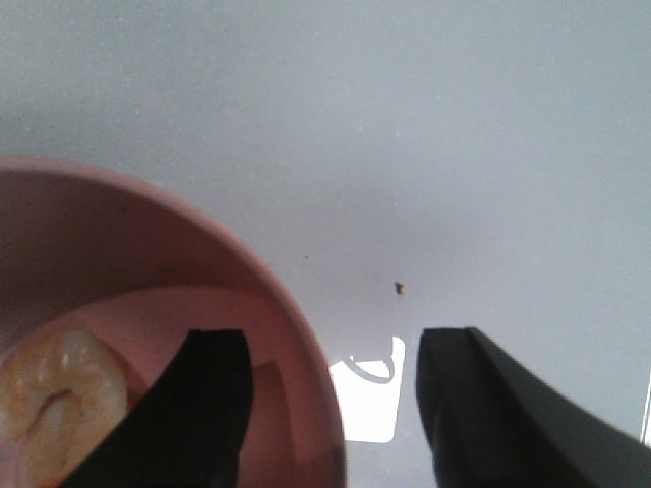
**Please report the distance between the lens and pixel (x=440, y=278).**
176 mm.

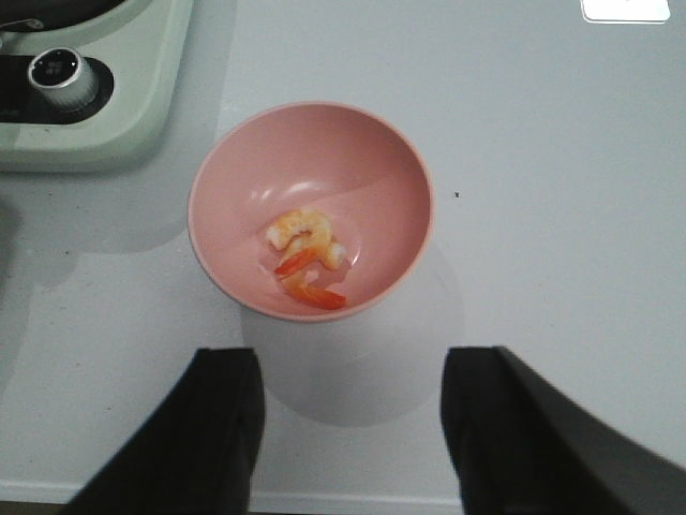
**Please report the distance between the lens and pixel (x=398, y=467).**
288 mm.

